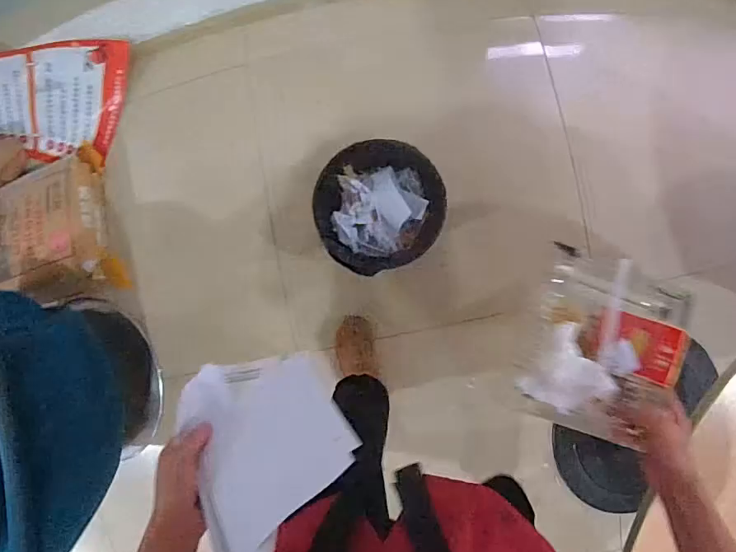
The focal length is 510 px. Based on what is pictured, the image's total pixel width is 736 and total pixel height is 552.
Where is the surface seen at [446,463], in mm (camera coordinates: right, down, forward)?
(200, 488, 1250)

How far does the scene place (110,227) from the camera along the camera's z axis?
4.291ft

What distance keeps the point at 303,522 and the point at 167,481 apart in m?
0.14

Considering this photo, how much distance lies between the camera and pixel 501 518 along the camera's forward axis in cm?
46.1

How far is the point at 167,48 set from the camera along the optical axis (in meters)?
1.23

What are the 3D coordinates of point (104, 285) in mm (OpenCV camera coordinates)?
(-702, 15, 1217)

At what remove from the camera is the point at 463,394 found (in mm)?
1246

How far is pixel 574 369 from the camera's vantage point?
18.15 inches

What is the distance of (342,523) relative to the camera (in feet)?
1.51

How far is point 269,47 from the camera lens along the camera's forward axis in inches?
50.67

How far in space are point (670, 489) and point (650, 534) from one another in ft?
0.61

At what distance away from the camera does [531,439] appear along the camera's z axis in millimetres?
1314

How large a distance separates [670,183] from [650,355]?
3.163ft

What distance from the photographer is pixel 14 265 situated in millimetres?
1086

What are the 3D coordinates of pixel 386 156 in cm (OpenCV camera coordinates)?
(3.5, -24.8, 103.8)
